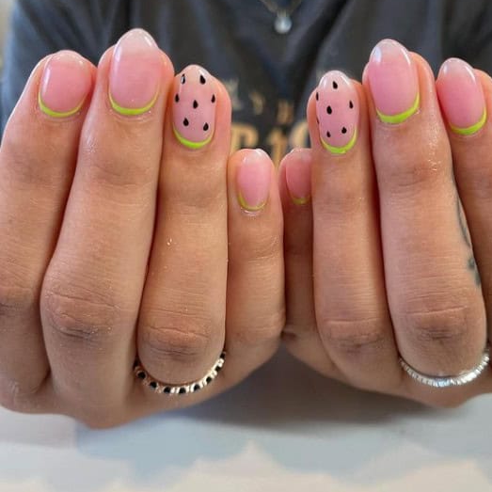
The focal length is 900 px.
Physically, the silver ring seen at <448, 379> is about 2 centimeters in length.
